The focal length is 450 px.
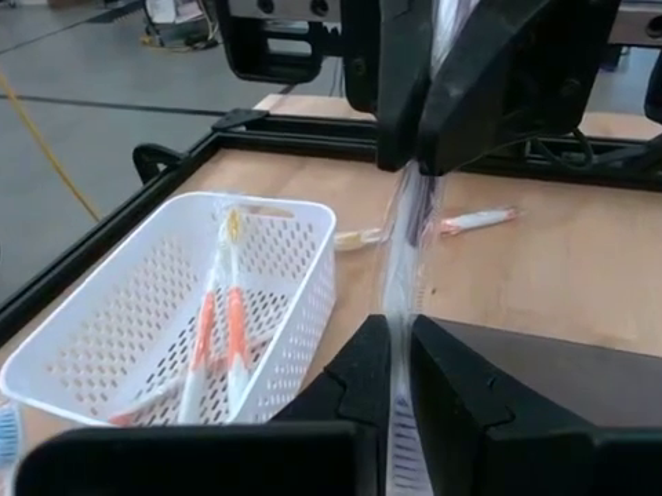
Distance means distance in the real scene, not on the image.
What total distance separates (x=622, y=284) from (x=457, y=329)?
19.8cm

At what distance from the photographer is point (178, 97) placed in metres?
3.04

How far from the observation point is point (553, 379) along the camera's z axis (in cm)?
23.3

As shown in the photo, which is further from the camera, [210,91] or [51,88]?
[51,88]

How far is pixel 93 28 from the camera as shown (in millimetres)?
4744

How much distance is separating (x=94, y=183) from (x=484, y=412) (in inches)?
101.27

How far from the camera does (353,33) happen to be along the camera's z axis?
142 millimetres

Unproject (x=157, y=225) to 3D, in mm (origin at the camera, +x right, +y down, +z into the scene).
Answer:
(-134, -18, 354)

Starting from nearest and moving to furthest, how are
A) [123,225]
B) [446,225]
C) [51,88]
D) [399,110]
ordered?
[399,110], [446,225], [123,225], [51,88]

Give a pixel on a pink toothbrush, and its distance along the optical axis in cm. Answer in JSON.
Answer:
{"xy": [475, 222], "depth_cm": 41.6}

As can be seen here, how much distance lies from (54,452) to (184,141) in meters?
2.69

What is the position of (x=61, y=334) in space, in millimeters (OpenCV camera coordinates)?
(-168, 54, 284)

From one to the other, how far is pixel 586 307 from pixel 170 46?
4323 mm

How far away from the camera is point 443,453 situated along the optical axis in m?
0.07

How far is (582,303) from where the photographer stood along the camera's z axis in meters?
0.34

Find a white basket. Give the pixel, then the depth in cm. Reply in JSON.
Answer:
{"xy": [173, 324], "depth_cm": 37.0}

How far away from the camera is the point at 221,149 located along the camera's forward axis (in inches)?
23.70

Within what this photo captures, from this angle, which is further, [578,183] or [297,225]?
[578,183]

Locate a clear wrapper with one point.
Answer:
[408,248]

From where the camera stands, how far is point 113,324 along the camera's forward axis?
32.1 cm
